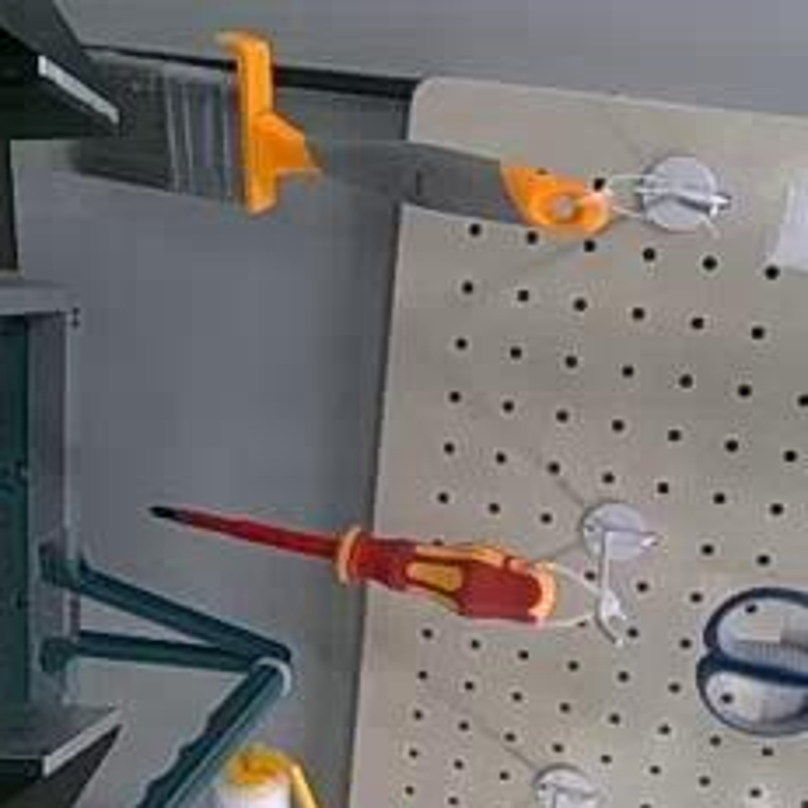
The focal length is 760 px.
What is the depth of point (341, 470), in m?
0.464
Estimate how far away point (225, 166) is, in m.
0.297
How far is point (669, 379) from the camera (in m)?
0.379
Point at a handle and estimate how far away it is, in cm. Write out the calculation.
Location: (473, 578)
Edge pixels: (342, 564), (553, 591)
Span in the image = sqrt((553 - 342)^2 + (591 - 564)^2) = 213 px
True span ≈ 9.7 cm
Distance = focal length * true span / span in the image = 760 * 9.7 / 213 = 34.6 cm
